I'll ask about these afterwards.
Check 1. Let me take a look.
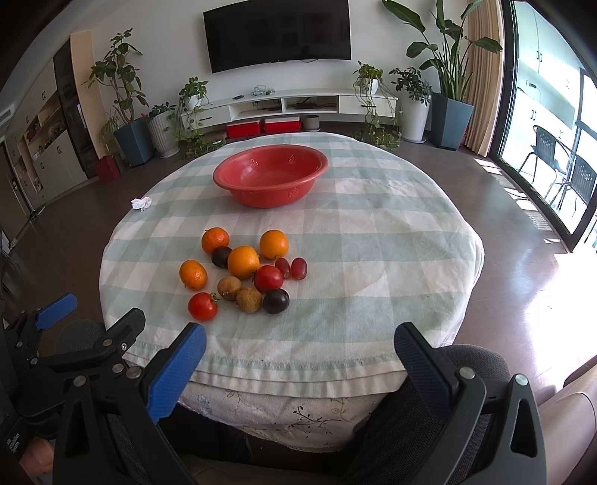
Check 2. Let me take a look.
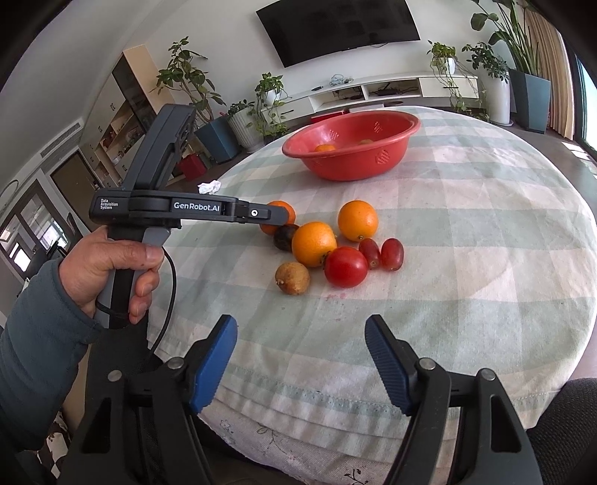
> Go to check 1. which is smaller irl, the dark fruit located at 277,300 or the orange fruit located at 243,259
the dark fruit
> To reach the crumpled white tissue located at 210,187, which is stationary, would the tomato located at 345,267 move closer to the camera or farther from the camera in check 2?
farther
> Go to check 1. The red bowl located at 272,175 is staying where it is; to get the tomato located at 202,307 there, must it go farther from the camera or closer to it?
farther
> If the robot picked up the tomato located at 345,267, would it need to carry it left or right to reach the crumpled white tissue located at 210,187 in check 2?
left
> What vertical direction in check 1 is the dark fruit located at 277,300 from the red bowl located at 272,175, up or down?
down
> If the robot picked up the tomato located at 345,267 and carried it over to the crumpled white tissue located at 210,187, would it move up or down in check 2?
up
